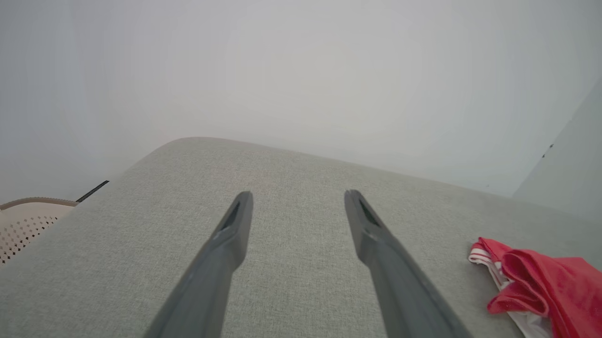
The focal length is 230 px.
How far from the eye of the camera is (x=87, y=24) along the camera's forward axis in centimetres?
53.4

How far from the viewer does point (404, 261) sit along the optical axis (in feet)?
0.227

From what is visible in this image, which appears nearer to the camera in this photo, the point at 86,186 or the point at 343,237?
the point at 343,237

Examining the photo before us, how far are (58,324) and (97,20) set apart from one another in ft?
2.189

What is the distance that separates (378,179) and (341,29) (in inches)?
14.36

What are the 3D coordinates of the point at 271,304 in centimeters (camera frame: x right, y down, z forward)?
(-2.6, 12.9, 20.7)

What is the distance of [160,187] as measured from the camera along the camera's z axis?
0.323m

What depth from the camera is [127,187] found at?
0.317 m

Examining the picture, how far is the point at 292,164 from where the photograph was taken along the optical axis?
16.43 inches

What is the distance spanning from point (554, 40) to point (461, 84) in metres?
0.238

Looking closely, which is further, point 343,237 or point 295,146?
point 295,146

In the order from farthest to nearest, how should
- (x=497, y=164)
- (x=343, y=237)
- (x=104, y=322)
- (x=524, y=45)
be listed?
(x=497, y=164) > (x=524, y=45) > (x=343, y=237) > (x=104, y=322)

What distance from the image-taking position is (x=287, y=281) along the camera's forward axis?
0.741 feet

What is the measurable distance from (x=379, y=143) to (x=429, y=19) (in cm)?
32.2

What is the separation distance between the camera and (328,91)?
1.990ft

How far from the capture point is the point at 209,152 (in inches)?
16.70

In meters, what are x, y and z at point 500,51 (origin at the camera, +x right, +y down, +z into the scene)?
(0.490, -0.274, 0.546)

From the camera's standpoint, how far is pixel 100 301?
18.6 cm

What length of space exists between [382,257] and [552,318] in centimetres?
28.8

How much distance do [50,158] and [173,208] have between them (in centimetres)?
58.4

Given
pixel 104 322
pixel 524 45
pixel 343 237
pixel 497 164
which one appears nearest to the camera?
pixel 104 322

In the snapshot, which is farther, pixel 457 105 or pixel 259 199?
pixel 457 105

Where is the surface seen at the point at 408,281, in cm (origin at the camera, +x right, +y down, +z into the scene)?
(3.0, 3.4, 6.4)
